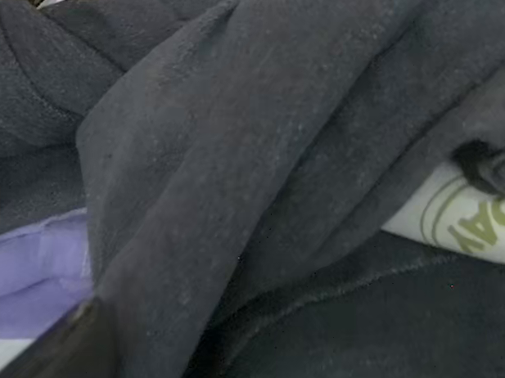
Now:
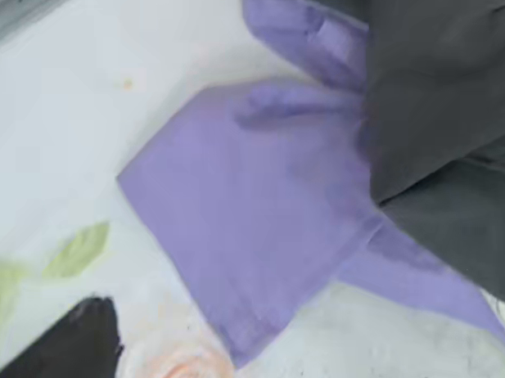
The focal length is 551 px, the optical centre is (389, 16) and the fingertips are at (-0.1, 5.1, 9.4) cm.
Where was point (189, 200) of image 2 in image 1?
out of view
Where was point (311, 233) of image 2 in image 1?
out of view
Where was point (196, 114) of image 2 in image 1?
out of view
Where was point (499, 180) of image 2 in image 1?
[377, 298]
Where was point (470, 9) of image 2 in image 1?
[174, 41]
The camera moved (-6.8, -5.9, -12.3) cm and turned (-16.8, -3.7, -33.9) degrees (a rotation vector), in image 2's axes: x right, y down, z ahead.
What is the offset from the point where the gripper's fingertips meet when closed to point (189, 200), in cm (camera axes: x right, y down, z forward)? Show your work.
Same point in image 1: out of view, so can't triangulate
Estimated depth ≈ 27.1 cm
Right of the camera ≈ -9.8 cm
Down from the camera ≈ 8.4 cm
Offset = (right, down, depth) − fingertips = (-9.8, 8.4, 27.1) − (-0.1, 5.1, 9.4) = (-9.7, 3.3, 17.7) cm
Would closing now pinch that exact spot? no
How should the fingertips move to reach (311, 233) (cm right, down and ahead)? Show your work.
Same point in image 1: out of view, so can't triangulate
Estimated depth ≈ 27.1 cm
Right of the camera ≈ -3.8 cm
Down from the camera ≈ 10.0 cm
Offset = (right, down, depth) − fingertips = (-3.8, 10.0, 27.1) − (-0.1, 5.1, 9.4) = (-3.7, 4.9, 17.7) cm
Would closing now pinch that exact spot? no
